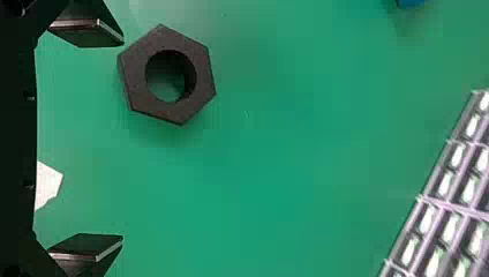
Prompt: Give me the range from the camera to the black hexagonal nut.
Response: Approximately 240 mm.

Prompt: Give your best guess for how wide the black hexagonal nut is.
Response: Approximately 98 mm.

